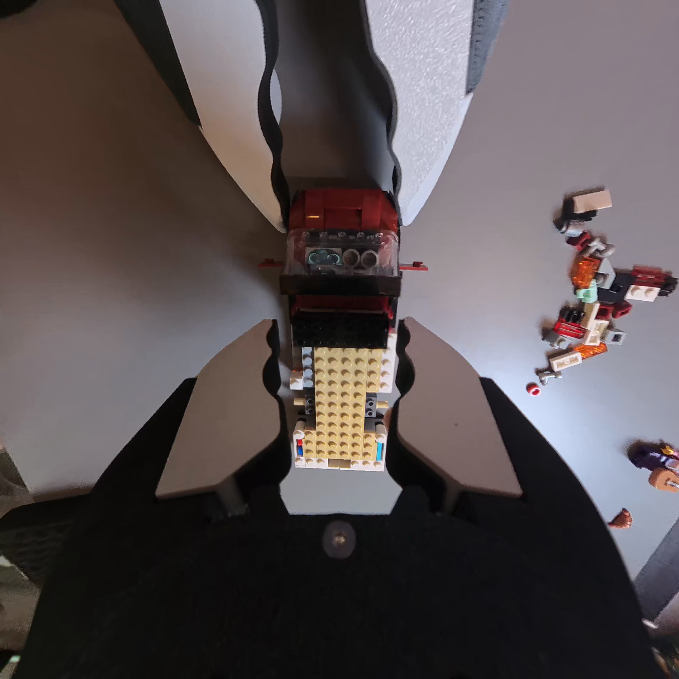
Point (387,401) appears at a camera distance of eight inches.
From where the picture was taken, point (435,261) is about six inches away.
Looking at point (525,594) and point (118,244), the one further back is point (118,244).
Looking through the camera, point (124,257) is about seven inches away.
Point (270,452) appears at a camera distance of three inches.
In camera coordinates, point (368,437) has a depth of eight inches.
